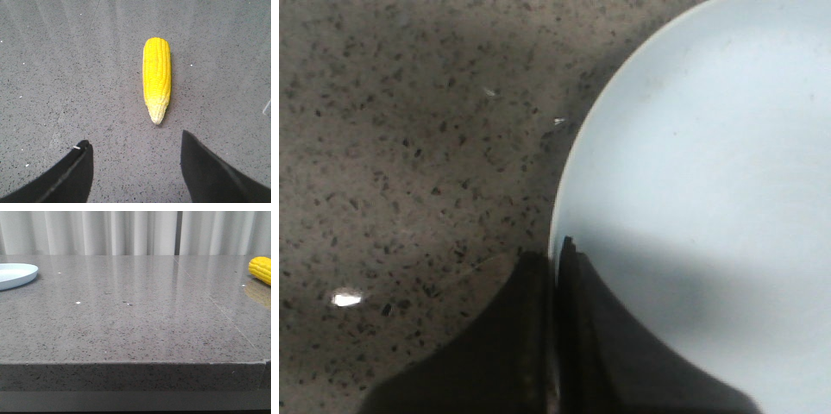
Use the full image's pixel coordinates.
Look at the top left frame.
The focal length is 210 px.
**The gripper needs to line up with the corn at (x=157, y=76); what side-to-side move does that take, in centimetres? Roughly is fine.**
3 centimetres to the right

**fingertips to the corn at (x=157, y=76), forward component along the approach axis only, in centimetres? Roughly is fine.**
22 centimetres

